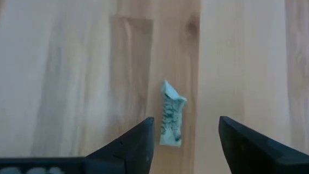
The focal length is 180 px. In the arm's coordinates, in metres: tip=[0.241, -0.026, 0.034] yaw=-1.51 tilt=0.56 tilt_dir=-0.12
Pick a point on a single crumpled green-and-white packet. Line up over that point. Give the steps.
Single crumpled green-and-white packet: at (171, 122)
Going straight down, the gripper lands at: (182, 126)
Offset right in the image ≈ -0.008 m
Offset up in the image ≈ 0.002 m
Image right, in the arm's axes = (cos(yaw), sin(yaw)) = (cos(-1.51), sin(-1.51)) = (0.061, -0.998)
Image up, in the arm's axes = (-sin(yaw), cos(yaw)) = (0.998, 0.061)
Move = offset right · image right + offset up · image up = -0.008 · (0.061, -0.998) + 0.002 · (0.998, 0.061) = (0.002, 0.008) m
Goal = tip + move = (0.241, -0.026) + (0.002, 0.008) = (0.243, -0.018) m
Distance to move = √(0.002² + 0.008²) = 0.008 m
Already lined up (within 0.02 m)? 0.008 < 0.02, so yes
